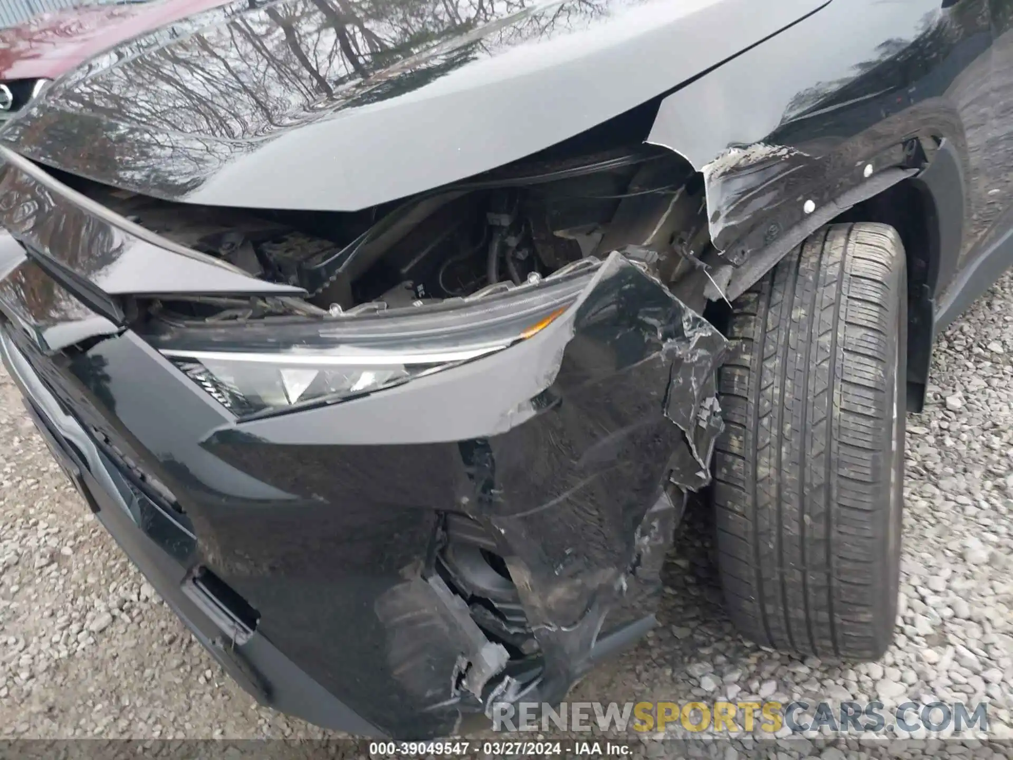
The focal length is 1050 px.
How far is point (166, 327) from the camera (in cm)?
130.4
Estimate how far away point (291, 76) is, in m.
1.56
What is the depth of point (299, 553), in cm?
128.4
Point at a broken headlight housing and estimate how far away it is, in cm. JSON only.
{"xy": [352, 348], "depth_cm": 124.3}
